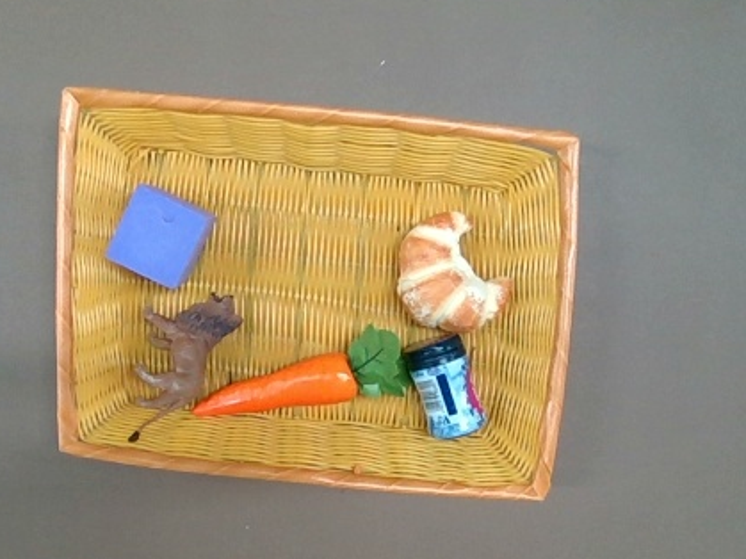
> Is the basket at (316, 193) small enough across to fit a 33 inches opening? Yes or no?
yes
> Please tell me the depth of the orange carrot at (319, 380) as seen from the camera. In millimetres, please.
565 millimetres
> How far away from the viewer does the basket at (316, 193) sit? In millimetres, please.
581 millimetres
